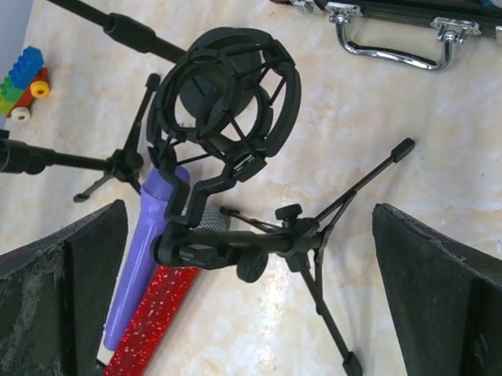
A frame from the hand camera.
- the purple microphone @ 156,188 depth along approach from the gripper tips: 0.16 meters
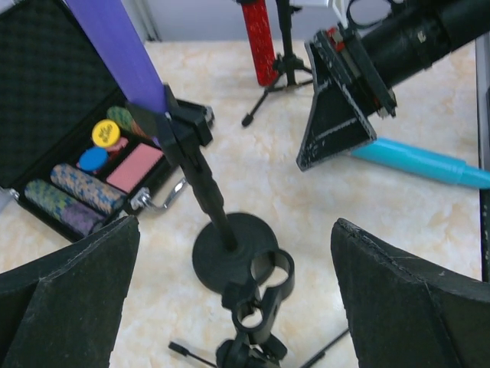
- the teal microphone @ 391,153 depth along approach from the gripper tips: 0.22 meters
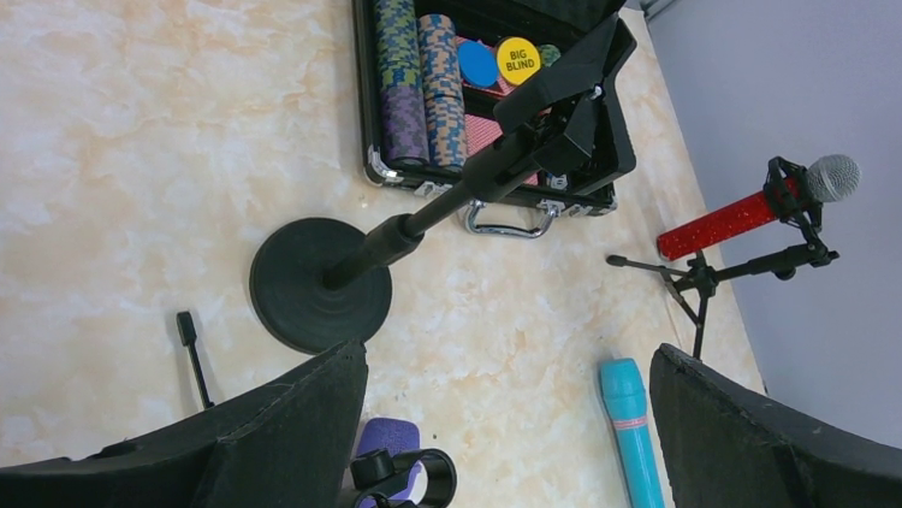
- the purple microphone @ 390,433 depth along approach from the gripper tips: 0.08 meters
